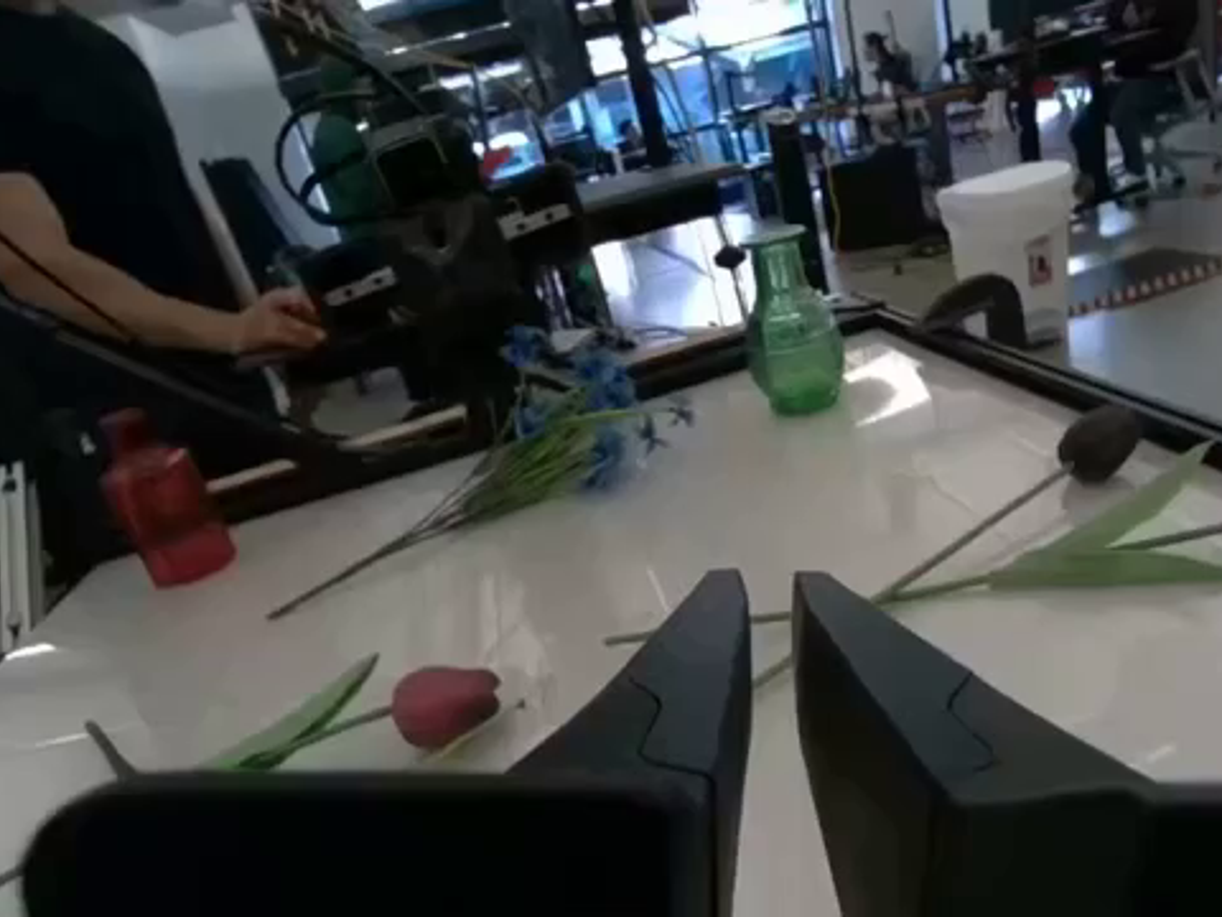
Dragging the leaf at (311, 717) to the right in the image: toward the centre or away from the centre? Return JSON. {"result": "toward the centre"}
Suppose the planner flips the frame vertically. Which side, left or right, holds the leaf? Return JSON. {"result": "left"}
